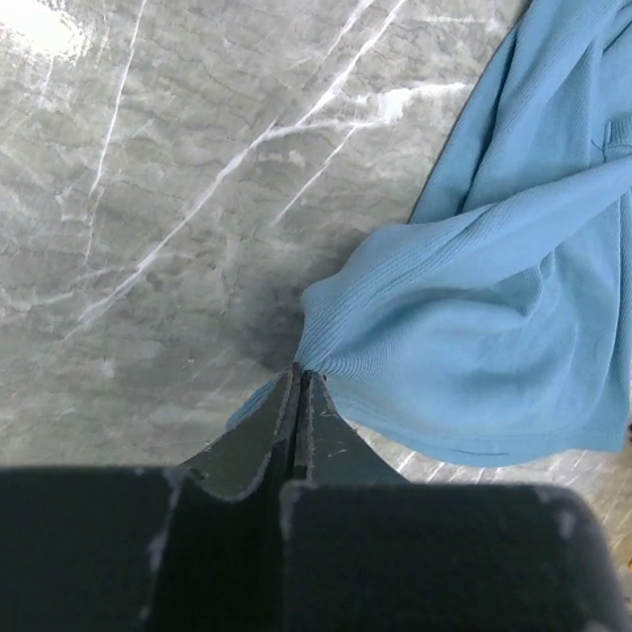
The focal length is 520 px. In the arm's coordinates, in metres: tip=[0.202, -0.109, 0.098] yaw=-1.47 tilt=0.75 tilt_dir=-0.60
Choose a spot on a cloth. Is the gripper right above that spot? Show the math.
Cloth: at (468, 335)
Spot straight below the gripper: (205, 301)
Gap right in the picture ≈ 0.137 m
Gap up in the picture ≈ -0.033 m
Picture right, in the arm's axes = (cos(yaw), sin(yaw)) = (cos(-1.47), sin(-1.47)) = (0.101, -0.995)
Picture up, in the arm's axes = (-sin(yaw), cos(yaw)) = (0.995, 0.101)
Move = gap right * picture right + gap up * picture up = 0.137 * (0.101, -0.995) + (-0.033) * (0.995, 0.101) = (-0.019, -0.140) m
Target = tip + move = (0.202, -0.109) + (-0.019, -0.140) = (0.183, -0.249) m
Distance to move = sqrt((-0.019)^2 + (-0.140)^2) = 0.141 m
Lined up (within 0.02 m)? 0.141 >= 0.02, so no
